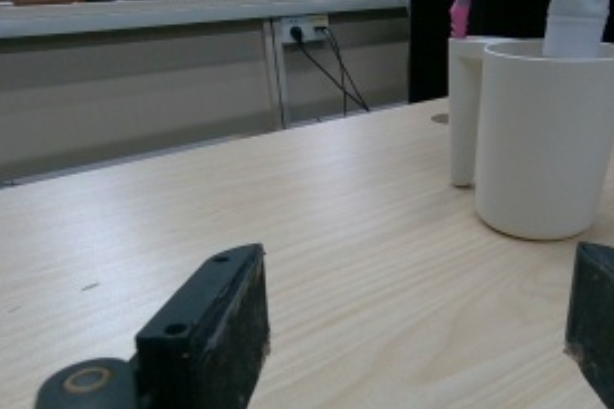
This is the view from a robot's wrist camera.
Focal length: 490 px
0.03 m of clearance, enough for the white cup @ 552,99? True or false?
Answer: False
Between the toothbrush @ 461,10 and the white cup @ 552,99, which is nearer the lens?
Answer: white cup
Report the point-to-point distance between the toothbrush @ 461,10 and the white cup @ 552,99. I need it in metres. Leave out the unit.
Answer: 0.101
